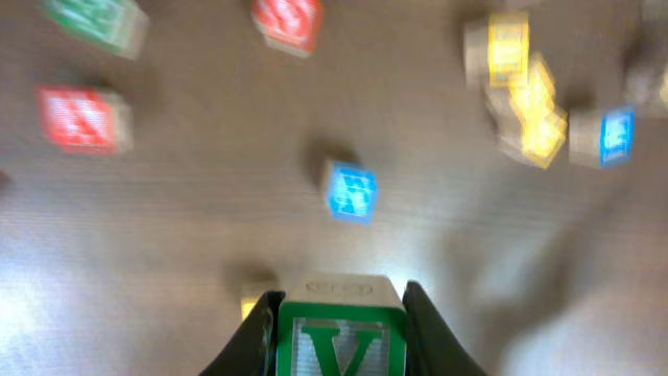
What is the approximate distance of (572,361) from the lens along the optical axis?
1.239 ft

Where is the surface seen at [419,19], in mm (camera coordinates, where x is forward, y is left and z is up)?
(248, -63, 125)

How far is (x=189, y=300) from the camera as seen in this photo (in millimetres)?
270

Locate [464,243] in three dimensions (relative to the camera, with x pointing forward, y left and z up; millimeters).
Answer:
(307, -119, -50)

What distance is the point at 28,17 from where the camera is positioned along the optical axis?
20.3cm

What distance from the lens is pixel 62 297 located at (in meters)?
0.250

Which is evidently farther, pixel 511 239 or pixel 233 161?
pixel 511 239

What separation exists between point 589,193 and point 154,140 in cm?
38.0

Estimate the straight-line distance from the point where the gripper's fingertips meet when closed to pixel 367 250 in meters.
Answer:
0.197

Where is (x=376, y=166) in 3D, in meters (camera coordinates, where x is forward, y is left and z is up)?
(0.271, -0.034, 0.018)

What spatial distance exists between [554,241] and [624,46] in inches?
7.12

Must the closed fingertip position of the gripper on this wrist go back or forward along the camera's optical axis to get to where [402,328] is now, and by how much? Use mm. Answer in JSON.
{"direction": "back", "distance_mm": 19}

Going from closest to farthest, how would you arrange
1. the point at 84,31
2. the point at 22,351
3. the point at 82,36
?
the point at 84,31 < the point at 82,36 < the point at 22,351

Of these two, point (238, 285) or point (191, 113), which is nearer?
point (191, 113)

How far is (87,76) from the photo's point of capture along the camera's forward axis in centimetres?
21.7

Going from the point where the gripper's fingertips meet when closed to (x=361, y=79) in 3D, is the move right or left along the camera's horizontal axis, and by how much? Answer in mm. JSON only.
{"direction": "right", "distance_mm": 21}

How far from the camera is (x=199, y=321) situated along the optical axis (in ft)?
0.907

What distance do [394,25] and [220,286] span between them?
241 millimetres

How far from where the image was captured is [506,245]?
31.7 cm

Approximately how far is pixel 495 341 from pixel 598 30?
11.82 inches

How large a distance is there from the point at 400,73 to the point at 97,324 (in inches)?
11.90

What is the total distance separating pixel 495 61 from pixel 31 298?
37.4 centimetres

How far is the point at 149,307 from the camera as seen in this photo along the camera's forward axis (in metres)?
0.265

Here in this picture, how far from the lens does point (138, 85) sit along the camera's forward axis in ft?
0.734

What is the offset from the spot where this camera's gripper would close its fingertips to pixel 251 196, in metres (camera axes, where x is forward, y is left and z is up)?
(0.163, 0.062, 0.028)

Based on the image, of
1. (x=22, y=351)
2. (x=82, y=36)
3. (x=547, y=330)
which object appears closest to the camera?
(x=82, y=36)

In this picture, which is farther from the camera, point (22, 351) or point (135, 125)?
point (22, 351)
